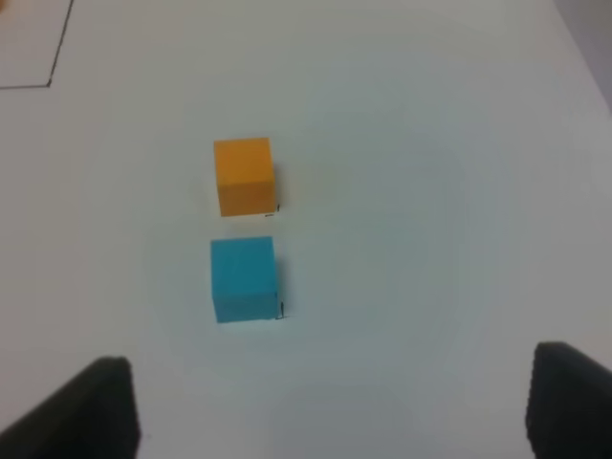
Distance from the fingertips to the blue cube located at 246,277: 9.4 in.
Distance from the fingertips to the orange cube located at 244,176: 11.4 in.
